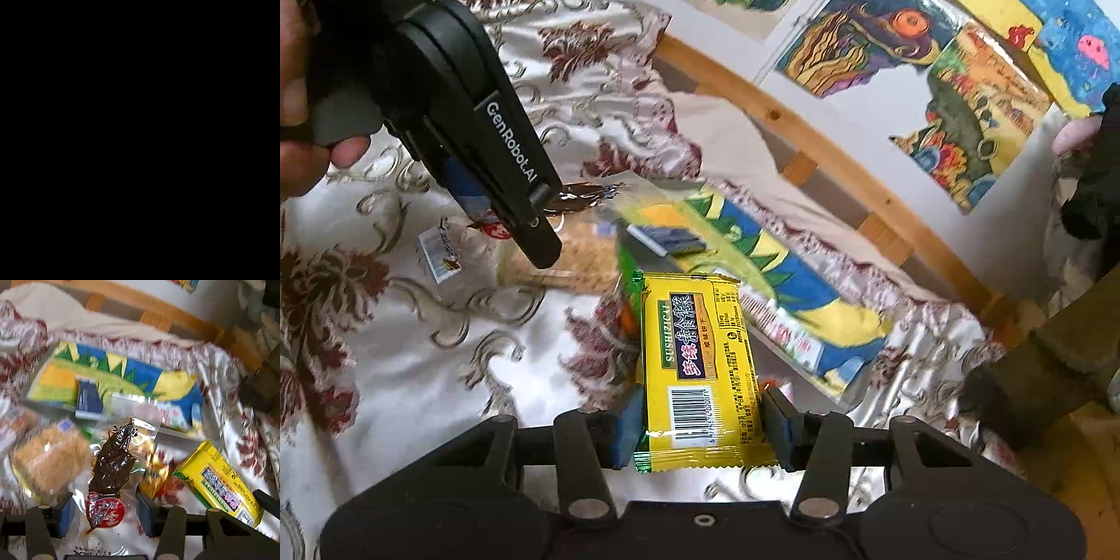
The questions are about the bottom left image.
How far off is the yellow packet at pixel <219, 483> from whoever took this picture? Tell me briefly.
18.4 cm, roughly.

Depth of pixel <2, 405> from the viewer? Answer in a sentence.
It's 28.6 cm away.

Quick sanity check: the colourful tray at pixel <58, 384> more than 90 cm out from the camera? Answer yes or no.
no

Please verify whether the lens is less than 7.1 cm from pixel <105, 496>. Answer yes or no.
no

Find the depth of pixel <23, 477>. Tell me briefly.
Approximately 21.1 cm.

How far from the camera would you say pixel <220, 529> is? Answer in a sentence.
I'd say 7.5 cm.

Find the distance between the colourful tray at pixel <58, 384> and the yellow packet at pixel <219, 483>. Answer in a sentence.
That's roughly 32.9 cm.

